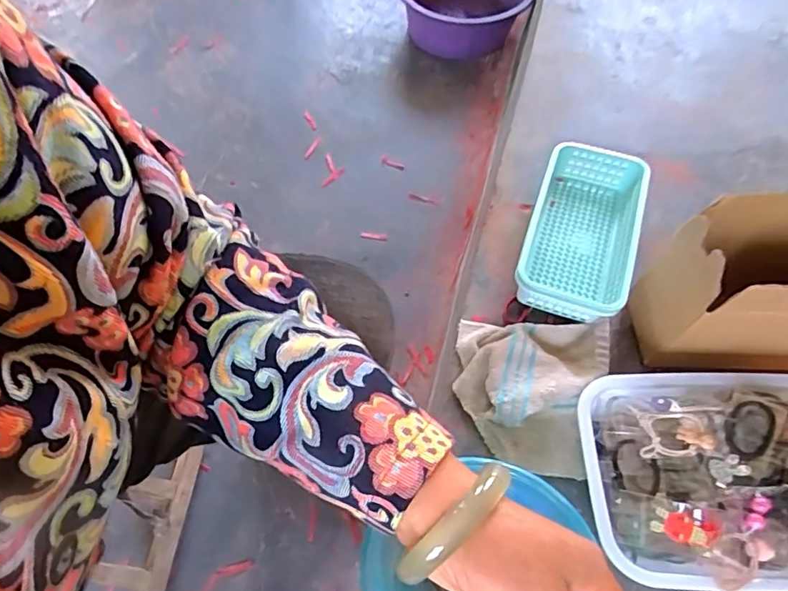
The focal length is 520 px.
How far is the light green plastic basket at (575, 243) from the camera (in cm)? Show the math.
Edge pixels: (607, 149), (564, 319)
Actual size ≈ 23.4 cm
Size in pixels = √((607 - 564)² + (319 - 149)²) = 175 px
Depth = focal length × actual size / size in pixels = 520 × 23.4 / 175 = 69.5 cm
